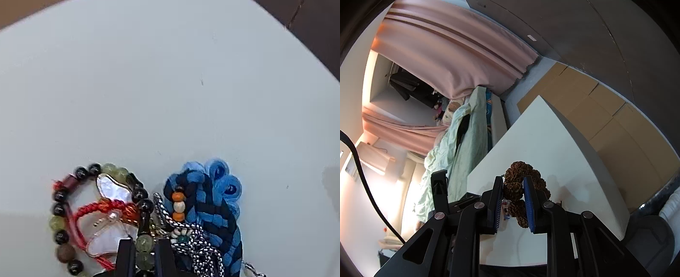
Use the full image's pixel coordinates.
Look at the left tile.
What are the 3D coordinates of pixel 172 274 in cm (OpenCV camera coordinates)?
(0.1, 4.4, 9.0)

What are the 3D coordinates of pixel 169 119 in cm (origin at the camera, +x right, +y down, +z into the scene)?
(0.0, -1.1, 17.2)

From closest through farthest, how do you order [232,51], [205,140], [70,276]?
1. [70,276]
2. [205,140]
3. [232,51]

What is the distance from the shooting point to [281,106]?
0.618ft

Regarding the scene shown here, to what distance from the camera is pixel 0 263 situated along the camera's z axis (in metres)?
0.121

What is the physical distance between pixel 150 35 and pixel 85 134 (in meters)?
0.087

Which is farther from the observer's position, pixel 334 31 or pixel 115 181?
pixel 334 31

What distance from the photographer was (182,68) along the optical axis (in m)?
0.191

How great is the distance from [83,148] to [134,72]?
0.195 ft

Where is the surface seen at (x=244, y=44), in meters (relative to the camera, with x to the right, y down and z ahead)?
(0.056, -0.070, 0.209)

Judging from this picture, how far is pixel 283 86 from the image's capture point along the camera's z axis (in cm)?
19.7

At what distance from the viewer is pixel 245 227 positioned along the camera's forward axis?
0.488ft

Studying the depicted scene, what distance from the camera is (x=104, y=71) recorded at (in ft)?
0.596

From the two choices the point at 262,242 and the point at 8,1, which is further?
the point at 8,1

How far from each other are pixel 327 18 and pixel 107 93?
1.743 ft

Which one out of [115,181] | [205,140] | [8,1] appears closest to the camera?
[115,181]

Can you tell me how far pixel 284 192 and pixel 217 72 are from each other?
0.087m

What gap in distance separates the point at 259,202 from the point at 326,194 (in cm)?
4.9

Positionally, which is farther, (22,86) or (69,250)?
(22,86)

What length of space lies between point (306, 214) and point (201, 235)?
69mm

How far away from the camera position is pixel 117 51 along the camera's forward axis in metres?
0.190

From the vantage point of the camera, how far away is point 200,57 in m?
0.197

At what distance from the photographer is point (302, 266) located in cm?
14.2
